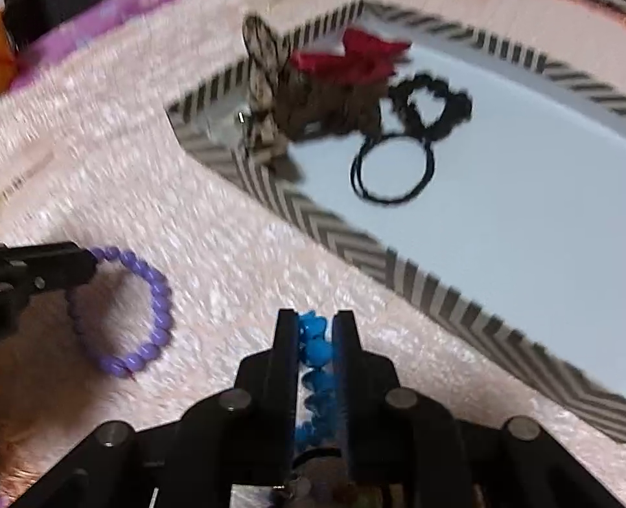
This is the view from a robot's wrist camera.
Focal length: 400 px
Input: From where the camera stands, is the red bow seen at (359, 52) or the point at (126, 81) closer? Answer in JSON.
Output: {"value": "red bow seen at (359, 52)"}
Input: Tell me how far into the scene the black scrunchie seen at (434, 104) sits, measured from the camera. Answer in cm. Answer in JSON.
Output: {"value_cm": 26.6}
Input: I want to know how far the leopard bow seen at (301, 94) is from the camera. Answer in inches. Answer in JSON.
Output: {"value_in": 9.8}
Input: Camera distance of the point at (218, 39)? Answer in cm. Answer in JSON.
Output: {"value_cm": 37.5}
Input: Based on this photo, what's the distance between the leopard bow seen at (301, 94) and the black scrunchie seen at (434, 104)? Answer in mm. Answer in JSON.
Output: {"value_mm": 99}
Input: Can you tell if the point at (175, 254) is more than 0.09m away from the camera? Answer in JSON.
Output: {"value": true}
